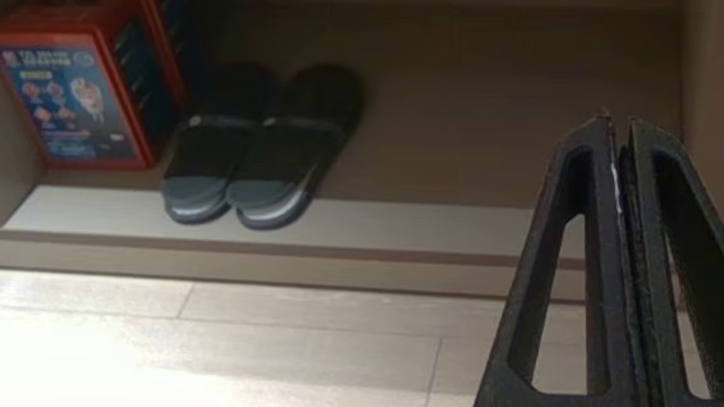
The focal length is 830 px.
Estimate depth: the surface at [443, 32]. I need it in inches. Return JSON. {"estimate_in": 47.9}
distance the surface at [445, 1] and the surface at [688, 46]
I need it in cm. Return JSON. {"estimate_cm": 49.5}
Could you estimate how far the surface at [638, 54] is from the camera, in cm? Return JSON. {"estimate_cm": 110.1}
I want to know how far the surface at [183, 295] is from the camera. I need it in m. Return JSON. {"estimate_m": 1.046}
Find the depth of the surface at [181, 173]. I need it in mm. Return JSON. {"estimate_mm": 1043}
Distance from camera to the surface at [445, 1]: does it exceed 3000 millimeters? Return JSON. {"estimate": false}
